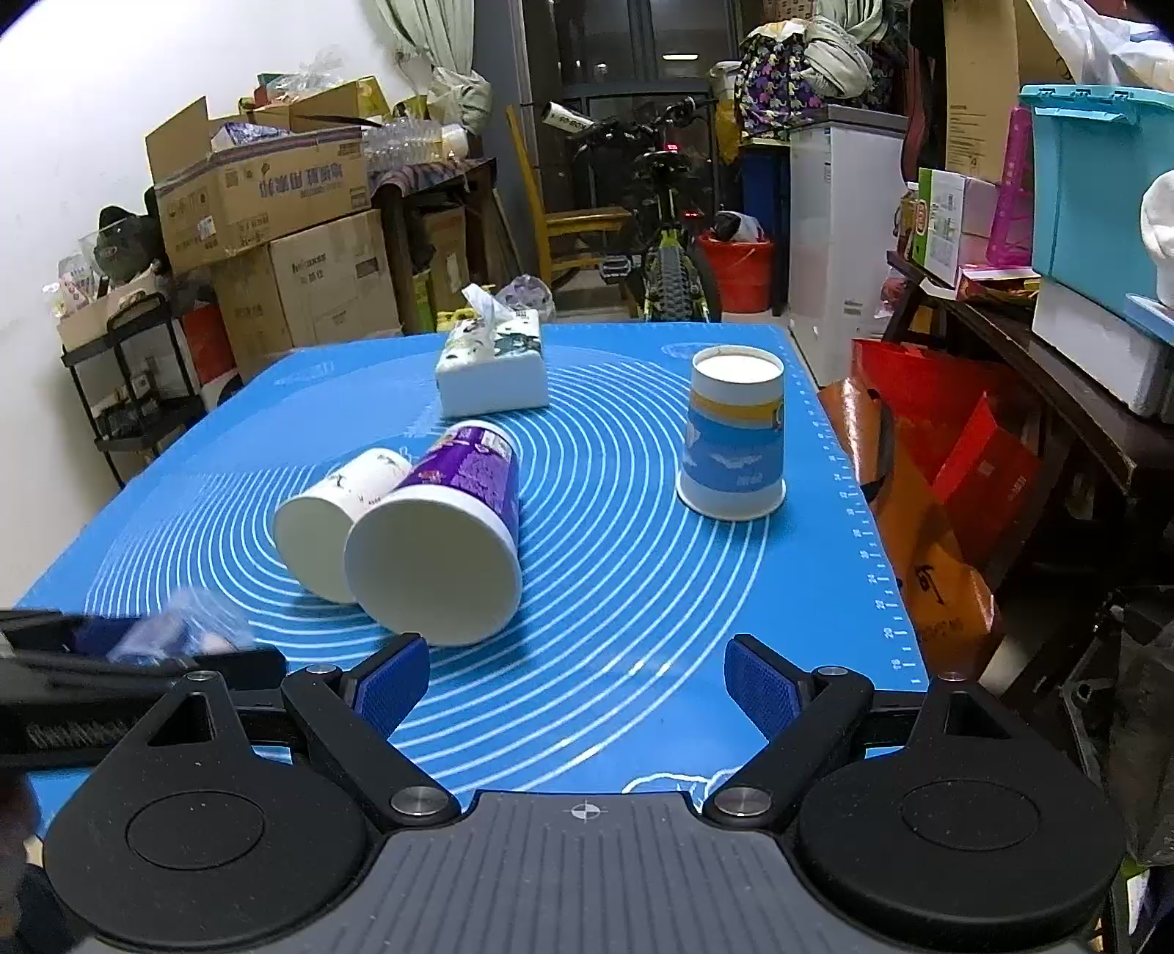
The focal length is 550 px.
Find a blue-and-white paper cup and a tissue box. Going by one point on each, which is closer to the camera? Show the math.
Blue-and-white paper cup: pixel (734, 440), depth ≈ 28.7 cm
Tissue box: pixel (496, 362), depth ≈ 42.5 cm
Depths: 28.7 < 42.5
Answer: blue-and-white paper cup
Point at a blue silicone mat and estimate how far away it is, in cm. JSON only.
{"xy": [623, 624], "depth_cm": 25.7}
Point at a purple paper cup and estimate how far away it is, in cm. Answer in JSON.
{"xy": [447, 544], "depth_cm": 22.3}
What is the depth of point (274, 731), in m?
0.080
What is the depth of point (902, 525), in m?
0.591
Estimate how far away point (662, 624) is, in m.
0.255
